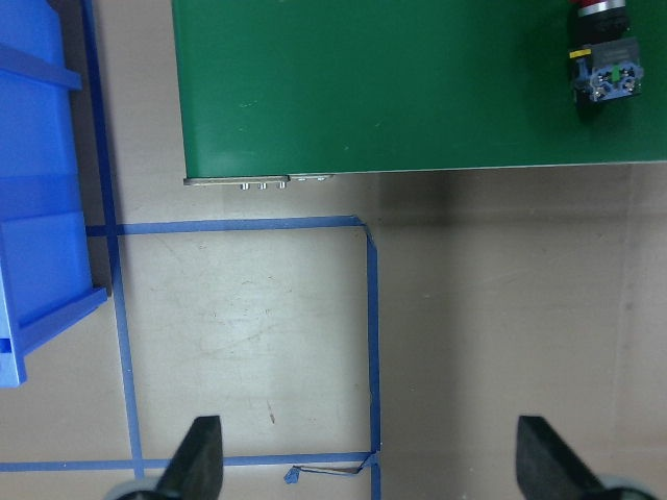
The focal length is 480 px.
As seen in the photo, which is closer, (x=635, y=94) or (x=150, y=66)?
(x=635, y=94)

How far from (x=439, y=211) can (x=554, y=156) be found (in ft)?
0.365

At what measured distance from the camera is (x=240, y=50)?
1.164 ft

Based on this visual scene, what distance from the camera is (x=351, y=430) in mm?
482

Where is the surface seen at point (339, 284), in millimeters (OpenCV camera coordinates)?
(3, 31, 456)

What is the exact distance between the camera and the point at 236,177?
369mm

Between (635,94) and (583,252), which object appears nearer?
(635,94)

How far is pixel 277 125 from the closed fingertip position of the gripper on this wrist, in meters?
0.260

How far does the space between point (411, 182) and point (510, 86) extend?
117 mm

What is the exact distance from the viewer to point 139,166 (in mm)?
435

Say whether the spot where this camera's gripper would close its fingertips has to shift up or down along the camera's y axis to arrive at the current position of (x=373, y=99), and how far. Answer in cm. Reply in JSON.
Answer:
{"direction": "up", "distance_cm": 17.1}

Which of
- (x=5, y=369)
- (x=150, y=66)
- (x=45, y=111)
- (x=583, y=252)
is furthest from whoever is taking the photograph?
(x=583, y=252)

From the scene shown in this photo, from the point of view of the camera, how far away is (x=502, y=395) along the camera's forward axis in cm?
47.7

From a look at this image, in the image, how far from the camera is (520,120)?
36.3cm

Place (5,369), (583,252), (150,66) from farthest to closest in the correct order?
(583,252), (150,66), (5,369)

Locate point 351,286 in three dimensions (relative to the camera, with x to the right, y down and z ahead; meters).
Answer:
(0.015, 0.033, 0.456)

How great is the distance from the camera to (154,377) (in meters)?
0.470

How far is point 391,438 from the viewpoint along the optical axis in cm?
48.4

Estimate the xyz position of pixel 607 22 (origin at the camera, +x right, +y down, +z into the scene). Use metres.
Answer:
(0.190, -0.161, 0.337)

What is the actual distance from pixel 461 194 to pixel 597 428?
278 millimetres

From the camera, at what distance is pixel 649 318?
18.29 inches

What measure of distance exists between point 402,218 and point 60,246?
0.962ft

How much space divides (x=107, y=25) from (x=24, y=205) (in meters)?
0.175

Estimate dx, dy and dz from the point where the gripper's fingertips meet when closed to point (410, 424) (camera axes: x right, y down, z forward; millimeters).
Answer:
(61, 115, 321)

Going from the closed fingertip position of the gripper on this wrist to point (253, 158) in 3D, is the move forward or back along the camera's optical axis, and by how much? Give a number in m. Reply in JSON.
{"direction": "forward", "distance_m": 0.207}

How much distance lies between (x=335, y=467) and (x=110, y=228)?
1.045ft

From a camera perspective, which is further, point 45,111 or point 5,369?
point 45,111
